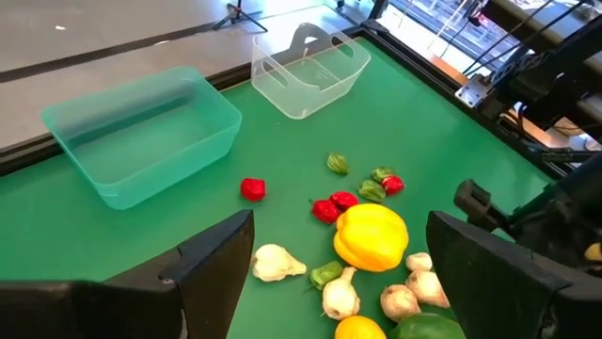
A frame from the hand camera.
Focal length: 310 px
Prompt: If objects in the photo were listed from top to bottom, which of the garlic bulb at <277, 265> or the red pepper at <251, 185> would come later?
Response: the garlic bulb

Prompt: Suppose the picture is shown in a mirror. Does the teal basket at <141, 132> then appear on the right?
Response: yes

